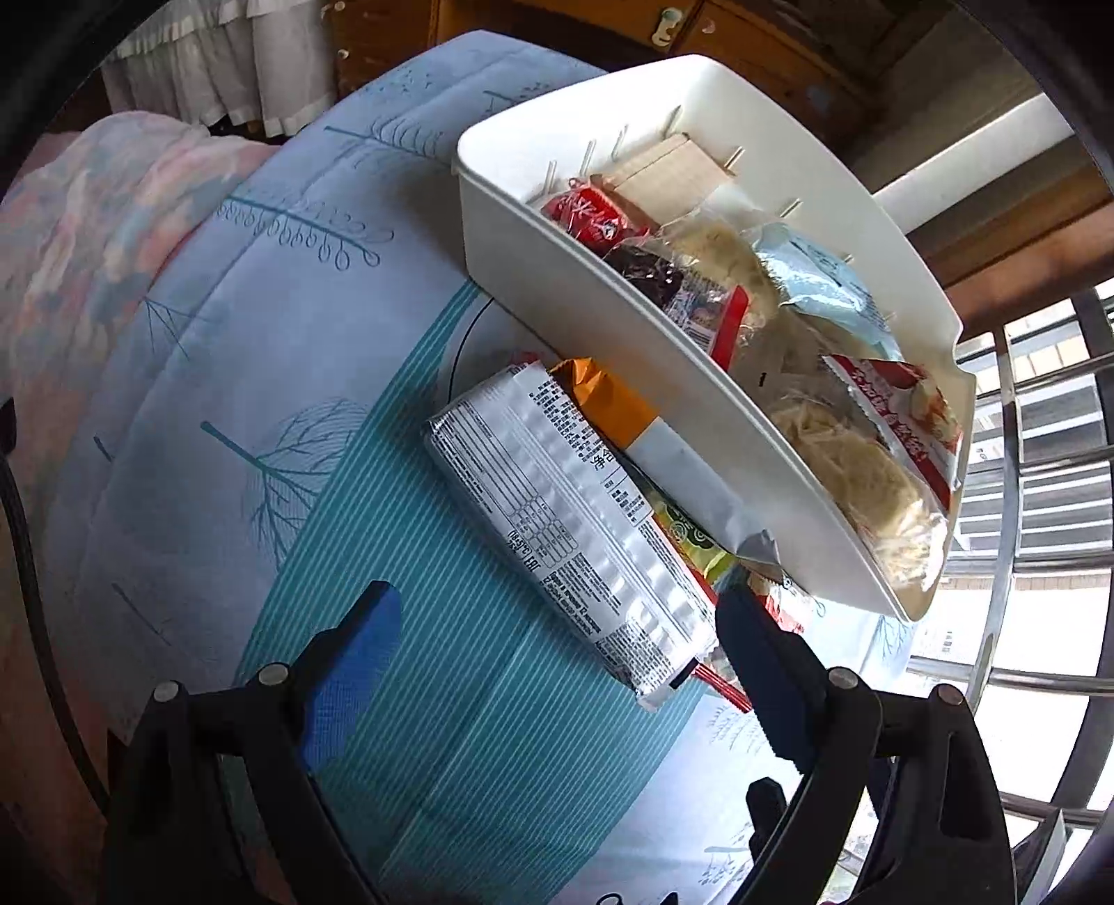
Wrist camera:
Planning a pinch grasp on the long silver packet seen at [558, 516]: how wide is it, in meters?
About 0.054 meters, judging by the image.
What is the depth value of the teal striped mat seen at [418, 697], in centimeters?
17.7 centimeters.
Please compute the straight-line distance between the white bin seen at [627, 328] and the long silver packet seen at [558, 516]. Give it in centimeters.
Roughly 7.3 centimeters in a straight line.
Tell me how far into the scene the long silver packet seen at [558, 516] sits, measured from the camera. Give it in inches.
Maybe 6.3 inches.
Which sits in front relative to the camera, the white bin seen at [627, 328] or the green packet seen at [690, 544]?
The white bin, I think.
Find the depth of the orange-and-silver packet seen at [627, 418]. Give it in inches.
It's roughly 6.5 inches from the lens.
